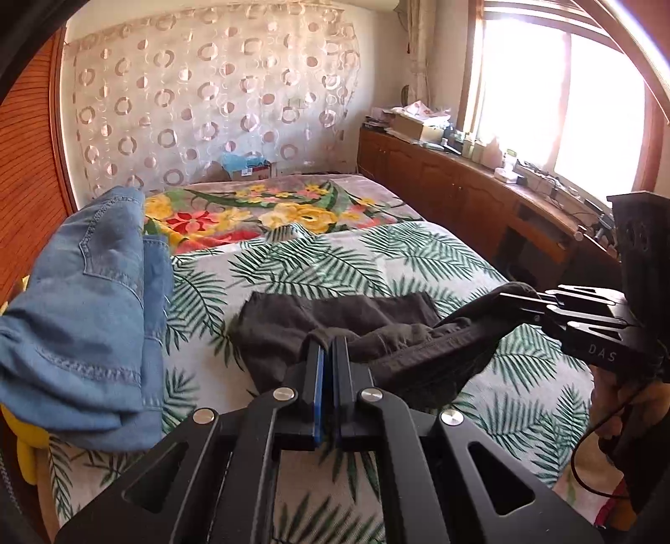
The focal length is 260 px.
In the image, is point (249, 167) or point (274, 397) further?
point (249, 167)

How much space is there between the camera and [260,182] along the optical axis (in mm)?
1249

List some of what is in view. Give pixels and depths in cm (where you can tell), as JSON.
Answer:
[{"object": "palm-leaf blanket", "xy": [440, 260], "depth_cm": 39.1}, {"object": "cardboard box", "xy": [251, 170], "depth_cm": 160.8}, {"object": "bright window", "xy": [565, 105]}, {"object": "wooden cabinet", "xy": [440, 184], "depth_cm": 141.1}, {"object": "floral blanket", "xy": [251, 214], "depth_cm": 101.2}]

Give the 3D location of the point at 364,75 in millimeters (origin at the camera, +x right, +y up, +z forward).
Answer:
(289, 1685, 1597)

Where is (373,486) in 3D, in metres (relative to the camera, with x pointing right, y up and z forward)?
(0.034, -0.157, 0.153)

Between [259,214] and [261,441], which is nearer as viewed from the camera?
[261,441]

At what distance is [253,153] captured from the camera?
1722 millimetres

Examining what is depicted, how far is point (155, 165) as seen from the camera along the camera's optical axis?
1.44 m

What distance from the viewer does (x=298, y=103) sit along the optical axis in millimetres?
1591

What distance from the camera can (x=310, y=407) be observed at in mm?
74

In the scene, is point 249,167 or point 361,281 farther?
point 249,167

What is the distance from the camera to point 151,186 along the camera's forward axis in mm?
1517

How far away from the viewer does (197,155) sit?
154.9cm

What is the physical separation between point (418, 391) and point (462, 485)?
0.12 meters

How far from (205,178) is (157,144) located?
0.48 metres

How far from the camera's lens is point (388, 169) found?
176.9 cm

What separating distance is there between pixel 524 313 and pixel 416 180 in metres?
1.65

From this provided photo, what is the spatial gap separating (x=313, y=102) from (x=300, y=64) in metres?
0.34
